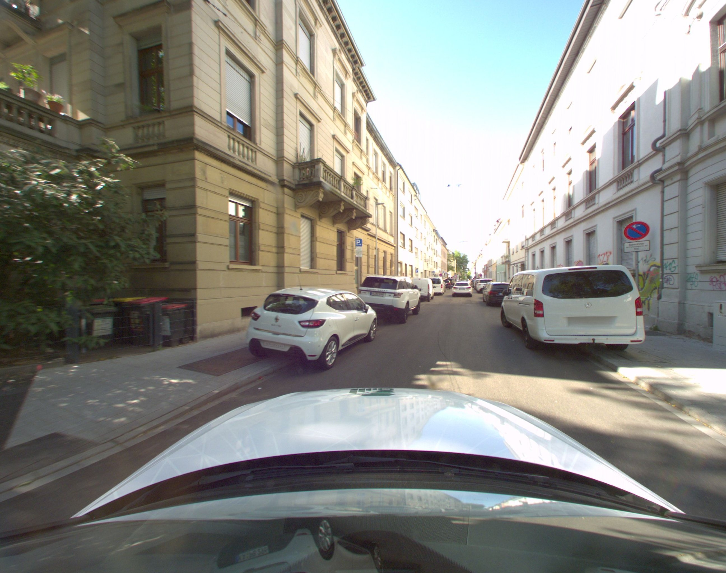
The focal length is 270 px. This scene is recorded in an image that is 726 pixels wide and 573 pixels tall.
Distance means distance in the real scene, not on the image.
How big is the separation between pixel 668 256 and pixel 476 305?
32.5ft

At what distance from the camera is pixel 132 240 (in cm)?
570

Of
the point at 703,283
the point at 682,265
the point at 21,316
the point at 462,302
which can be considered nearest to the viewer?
the point at 21,316

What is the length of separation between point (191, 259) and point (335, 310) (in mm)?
4080

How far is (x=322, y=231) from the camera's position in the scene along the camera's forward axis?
39.0 ft

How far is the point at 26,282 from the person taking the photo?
15.8ft

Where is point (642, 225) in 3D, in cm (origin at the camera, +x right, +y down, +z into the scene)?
(833, -179, 826)

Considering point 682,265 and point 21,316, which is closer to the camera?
point 21,316

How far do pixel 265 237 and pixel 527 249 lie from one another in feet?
79.4

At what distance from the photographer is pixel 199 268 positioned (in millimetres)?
6733

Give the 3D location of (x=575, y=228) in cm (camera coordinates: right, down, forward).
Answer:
(1068, -285, 1397)

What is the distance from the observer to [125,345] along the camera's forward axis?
242 inches

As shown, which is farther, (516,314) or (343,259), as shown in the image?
(343,259)

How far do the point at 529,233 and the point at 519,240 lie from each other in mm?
5396

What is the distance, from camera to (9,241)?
158 inches

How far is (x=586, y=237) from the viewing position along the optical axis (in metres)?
12.7

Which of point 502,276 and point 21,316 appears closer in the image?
point 21,316

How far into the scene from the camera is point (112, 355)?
5.41m

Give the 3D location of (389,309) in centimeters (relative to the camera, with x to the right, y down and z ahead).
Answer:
(79, 89, 1005)

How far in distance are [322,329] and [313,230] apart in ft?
24.1

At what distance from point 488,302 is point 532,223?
1090 cm

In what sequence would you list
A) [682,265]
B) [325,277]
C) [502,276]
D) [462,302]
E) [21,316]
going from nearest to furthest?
[21,316], [682,265], [325,277], [462,302], [502,276]

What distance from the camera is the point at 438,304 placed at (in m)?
17.9
